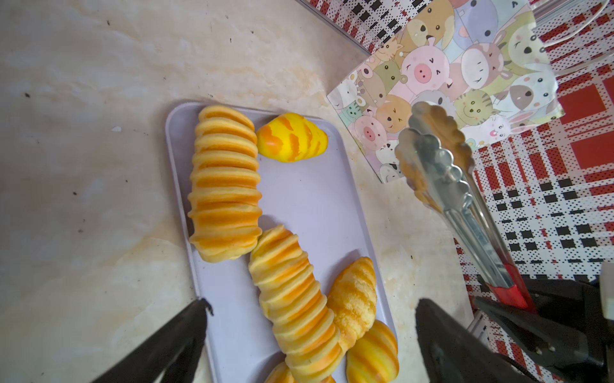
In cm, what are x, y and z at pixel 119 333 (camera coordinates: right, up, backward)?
(-14.4, -10.0, -16.0)

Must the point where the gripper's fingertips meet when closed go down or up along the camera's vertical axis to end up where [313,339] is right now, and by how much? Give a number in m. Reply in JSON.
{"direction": "down", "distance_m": 0.080}

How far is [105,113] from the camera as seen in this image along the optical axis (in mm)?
187

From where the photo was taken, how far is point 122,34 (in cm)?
21.0

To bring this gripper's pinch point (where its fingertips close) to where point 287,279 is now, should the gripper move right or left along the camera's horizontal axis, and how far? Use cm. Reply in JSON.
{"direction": "left", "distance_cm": 2.3}

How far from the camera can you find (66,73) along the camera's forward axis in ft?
0.580

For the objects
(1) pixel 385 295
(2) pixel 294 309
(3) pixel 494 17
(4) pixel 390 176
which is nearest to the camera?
(2) pixel 294 309

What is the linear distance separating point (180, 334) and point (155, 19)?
0.980ft

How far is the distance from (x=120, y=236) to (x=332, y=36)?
507 millimetres

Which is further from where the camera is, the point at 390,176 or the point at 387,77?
the point at 390,176

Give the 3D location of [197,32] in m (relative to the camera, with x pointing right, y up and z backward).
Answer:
(-0.140, 0.180, -0.263)

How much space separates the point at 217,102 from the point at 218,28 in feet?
0.349

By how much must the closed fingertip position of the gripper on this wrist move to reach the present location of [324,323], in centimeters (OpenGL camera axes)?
(1.4, -7.3, -11.9)

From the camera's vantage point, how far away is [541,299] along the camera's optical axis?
22.3 centimetres

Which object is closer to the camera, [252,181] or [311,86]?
[252,181]

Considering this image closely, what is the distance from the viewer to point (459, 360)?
0.225ft

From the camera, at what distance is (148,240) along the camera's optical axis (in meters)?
0.185

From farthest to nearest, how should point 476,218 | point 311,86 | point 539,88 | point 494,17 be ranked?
point 311,86, point 539,88, point 494,17, point 476,218

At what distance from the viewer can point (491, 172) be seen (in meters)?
0.660

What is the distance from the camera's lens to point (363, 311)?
0.265 meters

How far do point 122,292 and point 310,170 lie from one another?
9.51 inches

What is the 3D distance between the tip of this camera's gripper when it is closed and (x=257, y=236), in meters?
0.136

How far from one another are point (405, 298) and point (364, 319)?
195 mm

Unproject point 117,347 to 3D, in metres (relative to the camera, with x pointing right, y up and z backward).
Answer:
(-0.143, -0.109, -0.158)

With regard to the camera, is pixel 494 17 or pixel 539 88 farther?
pixel 539 88

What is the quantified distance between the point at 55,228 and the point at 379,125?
1.338 feet

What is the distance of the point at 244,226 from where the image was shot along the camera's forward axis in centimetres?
20.3
